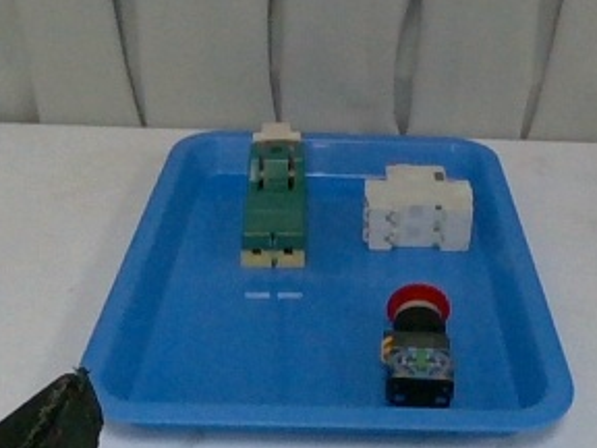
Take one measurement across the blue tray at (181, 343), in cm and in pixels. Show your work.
Real span ≈ 26.0 cm
Edge pixels: (116, 279), (541, 288)
Span in pixels = √((541 - 116)² + (288 - 279)²) = 425 px
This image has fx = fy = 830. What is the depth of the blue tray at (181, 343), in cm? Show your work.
Distance from the camera = focal length · real span / span in pixels = 830 · 26.0 / 425 = 50.8 cm
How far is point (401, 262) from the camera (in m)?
0.580
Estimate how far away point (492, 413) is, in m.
0.418
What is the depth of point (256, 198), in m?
0.586
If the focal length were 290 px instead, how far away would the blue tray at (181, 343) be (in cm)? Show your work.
Distance from the camera = focal length · real span / span in pixels = 290 · 26.0 / 425 = 17.7 cm
